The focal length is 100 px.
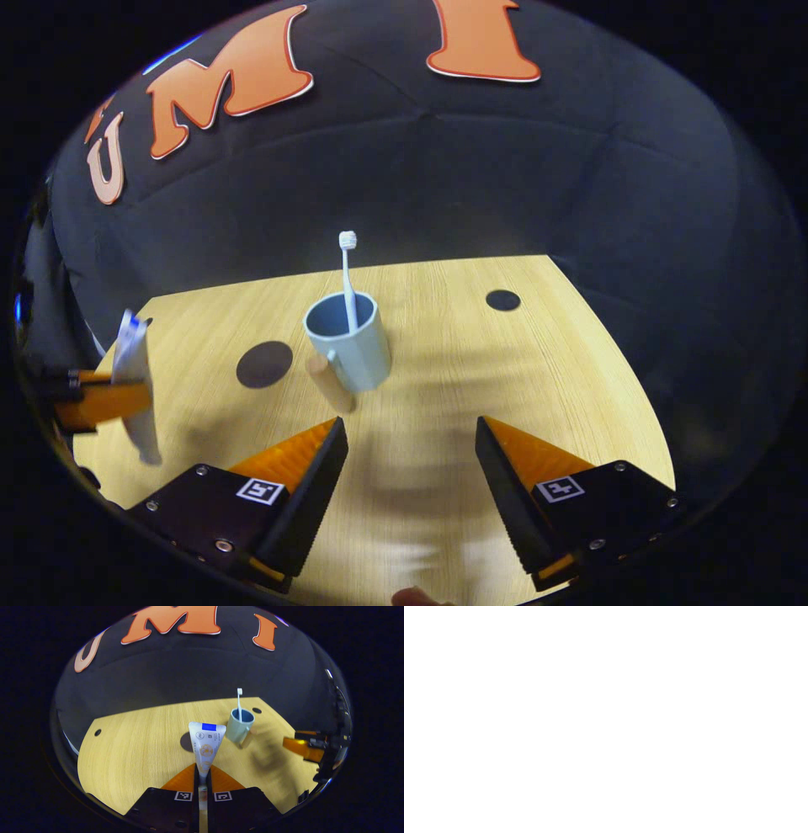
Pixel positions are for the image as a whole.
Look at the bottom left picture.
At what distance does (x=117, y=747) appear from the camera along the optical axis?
0.300 metres

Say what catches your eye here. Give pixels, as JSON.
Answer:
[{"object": "tan wooden handle", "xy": [247, 739]}, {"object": "pale wood-grain desktop", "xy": [132, 754]}, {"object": "white slim toothbrush", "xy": [239, 703]}, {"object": "dark round flat coaster", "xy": [186, 742]}]
